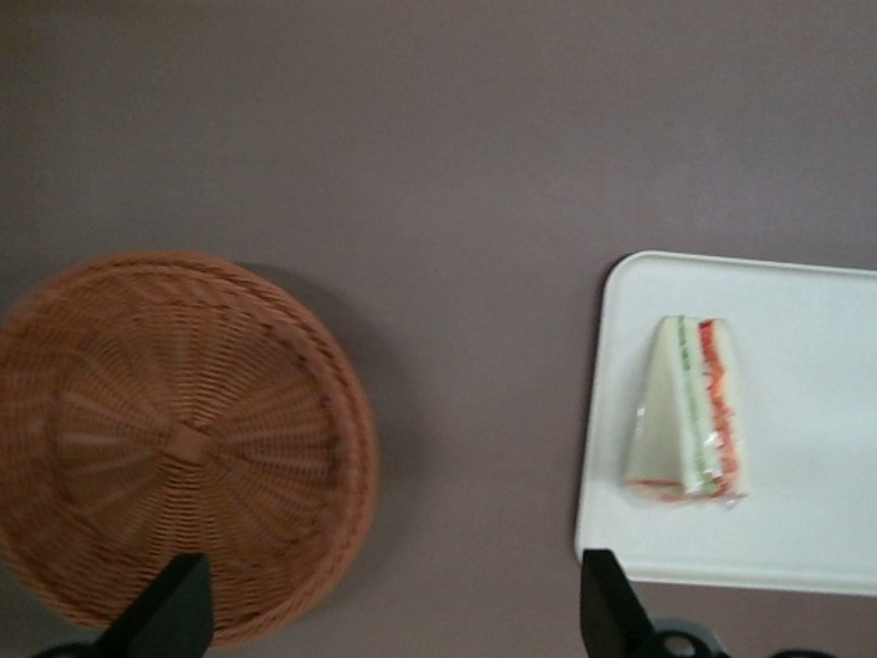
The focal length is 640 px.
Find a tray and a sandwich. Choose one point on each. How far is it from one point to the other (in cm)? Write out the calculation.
Tray: pixel (866, 438), depth ≈ 50.7 cm
Sandwich: pixel (690, 413), depth ≈ 49.1 cm
Offset in the image plane ≈ 15.0 cm
Depth offset = 50.7 − 49.1 = 1.6 cm
Straight-line distance = √(offset in the image plane² + depth offset²) = √(15.0² + 1.6²) = 15.1 cm
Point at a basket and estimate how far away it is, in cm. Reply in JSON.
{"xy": [167, 438], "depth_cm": 48.8}
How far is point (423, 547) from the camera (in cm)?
51.4
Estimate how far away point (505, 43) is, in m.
0.462
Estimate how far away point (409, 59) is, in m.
0.462
